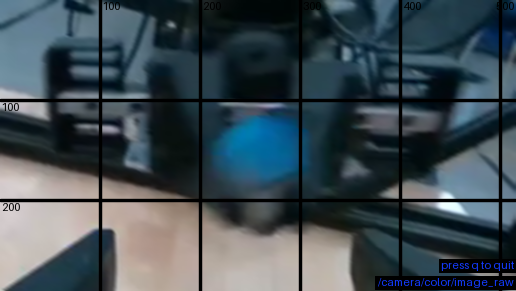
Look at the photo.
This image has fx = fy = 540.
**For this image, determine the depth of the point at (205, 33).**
0.247 metres

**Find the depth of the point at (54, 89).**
0.233 metres

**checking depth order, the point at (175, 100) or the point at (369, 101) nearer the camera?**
The point at (175, 100)

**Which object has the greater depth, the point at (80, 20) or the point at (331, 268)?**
The point at (80, 20)

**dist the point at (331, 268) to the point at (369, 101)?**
0.290 metres

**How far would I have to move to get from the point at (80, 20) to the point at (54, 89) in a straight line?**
0.935 metres

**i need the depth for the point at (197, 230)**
0.505 metres

